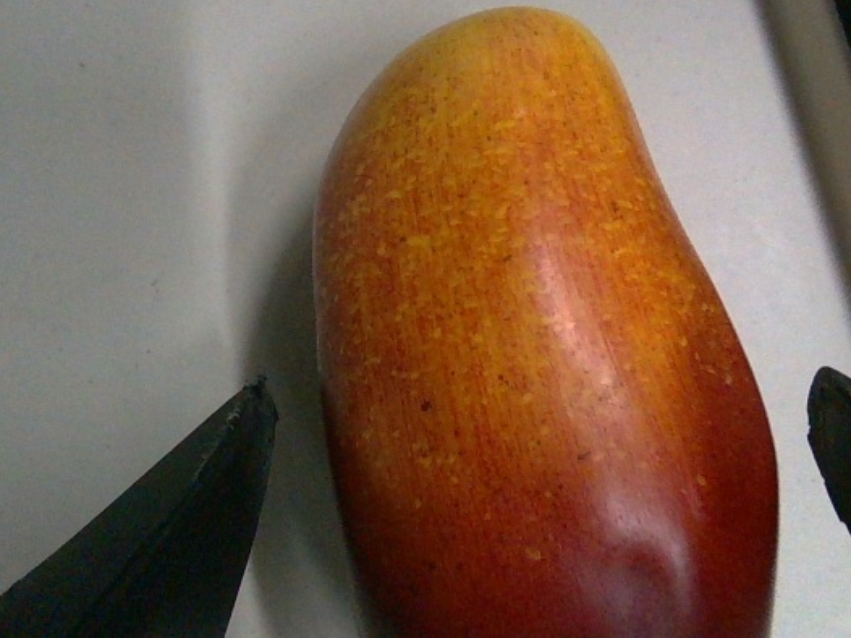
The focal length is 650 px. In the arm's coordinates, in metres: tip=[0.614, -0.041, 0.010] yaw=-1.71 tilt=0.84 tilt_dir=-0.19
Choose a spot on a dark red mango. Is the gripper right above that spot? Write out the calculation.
Dark red mango: pixel (537, 348)
Spot straight below the gripper: (534, 411)
Offset right in the image ≈ -0.004 m
Offset up in the image ≈ 0.005 m
Image right, in the arm's axes = (cos(yaw), sin(yaw)) = (cos(-1.71), sin(-1.71)) = (-0.139, -0.990)
Image up, in the arm's axes = (-sin(yaw), cos(yaw)) = (0.990, -0.139)
Move = offset right · image right + offset up · image up = -0.004 · (-0.139, -0.990) + 0.005 · (0.990, -0.139) = (0.006, 0.003) m
Target = tip + move = (0.614, -0.041) + (0.006, 0.003) = (0.620, -0.038) m
Distance to move = √(0.006² + 0.003²) = 0.007 m
Lined up (within 0.02 m)? 0.007 < 0.02, so yes
